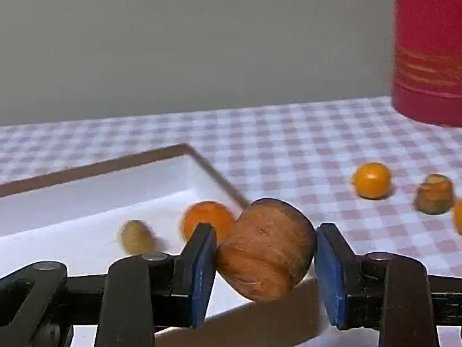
Determine the physical width of the small brownish fruit seen at <265, 257>. (in mm) No need to be exact.
Looks like 25 millimeters.
In this picture, how far from the camera is the round orange fruit seen at <202, 209>, in mm? No need to be exact.
336 millimeters, roughly.
